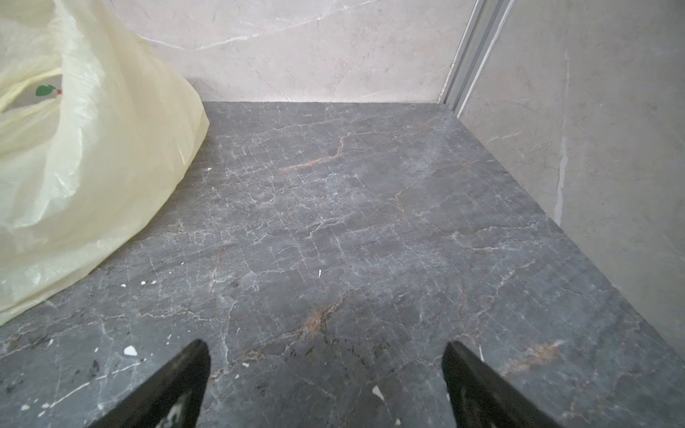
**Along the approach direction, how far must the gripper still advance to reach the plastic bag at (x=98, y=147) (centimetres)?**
~8.2 cm

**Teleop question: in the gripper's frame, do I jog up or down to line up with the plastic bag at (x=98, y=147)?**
up

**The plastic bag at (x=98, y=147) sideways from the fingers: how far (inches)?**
left 5.2 in

